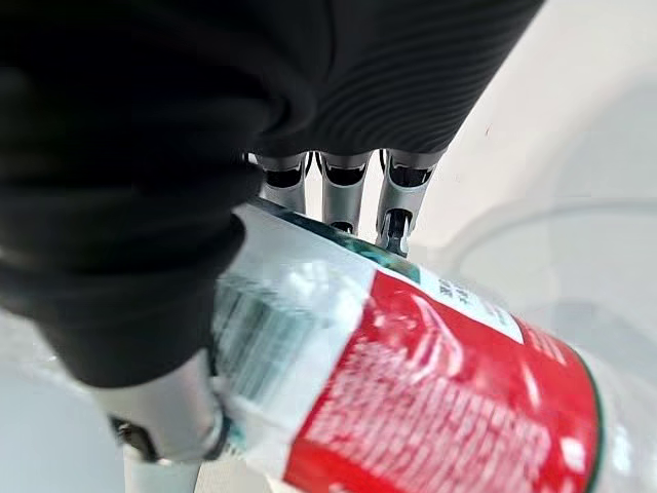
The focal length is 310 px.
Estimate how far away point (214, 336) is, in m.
0.074
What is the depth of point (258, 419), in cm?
7.3
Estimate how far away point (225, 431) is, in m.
0.077
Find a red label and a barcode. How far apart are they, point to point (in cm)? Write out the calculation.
Red label: at (434, 403), depth ≈ 7.2 cm
Barcode: at (261, 331), depth ≈ 7.5 cm
Gap across the image ≈ 4.4 cm
Depth gap = 7.5 - 7.2 = 0.3 cm
Distance = sqrt(gap across the image^2 + depth gap^2) = sqrt(4.4^2 + 0.3^2) = 4.4 cm
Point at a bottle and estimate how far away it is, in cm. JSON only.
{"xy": [368, 377], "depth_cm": 7.2}
